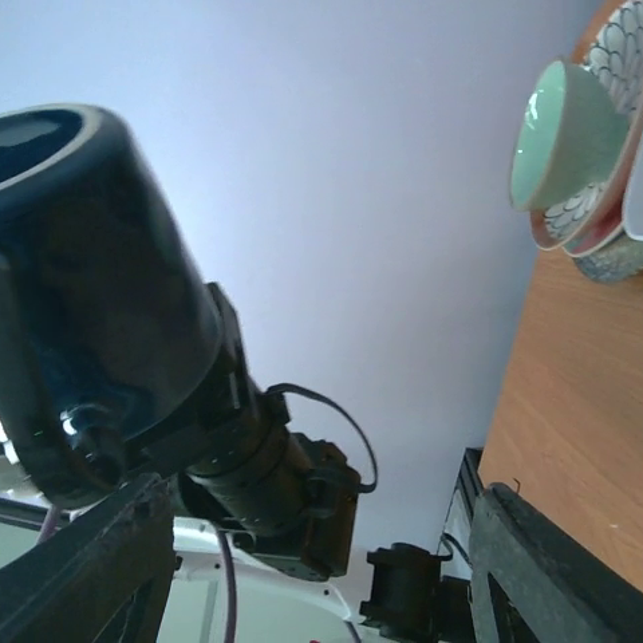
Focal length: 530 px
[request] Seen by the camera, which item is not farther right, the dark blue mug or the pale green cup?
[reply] the dark blue mug
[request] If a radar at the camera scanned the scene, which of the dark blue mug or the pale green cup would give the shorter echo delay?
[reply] the dark blue mug
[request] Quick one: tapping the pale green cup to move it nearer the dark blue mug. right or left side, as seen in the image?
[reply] right
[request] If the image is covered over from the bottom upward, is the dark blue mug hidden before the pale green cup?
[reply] yes
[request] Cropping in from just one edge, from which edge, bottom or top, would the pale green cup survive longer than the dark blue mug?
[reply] bottom
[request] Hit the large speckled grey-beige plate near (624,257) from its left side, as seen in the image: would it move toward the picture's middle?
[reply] no
